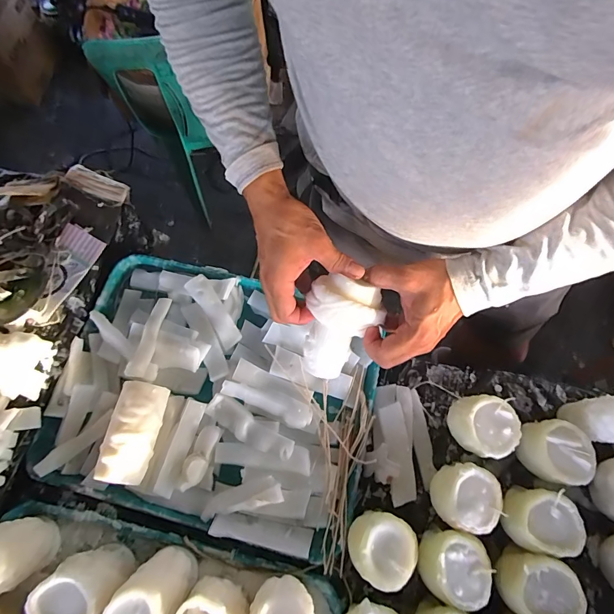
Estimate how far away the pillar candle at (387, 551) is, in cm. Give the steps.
Edge pixels: (382, 512), (382, 592)
Real span ≈ 9.4 cm
Apparent span = 592 - 512 = 80 px
Focal length ≈ 370 px
Depth = focal length · real span / apparent span = 370 · 9.4 / 80 = 43.5 cm
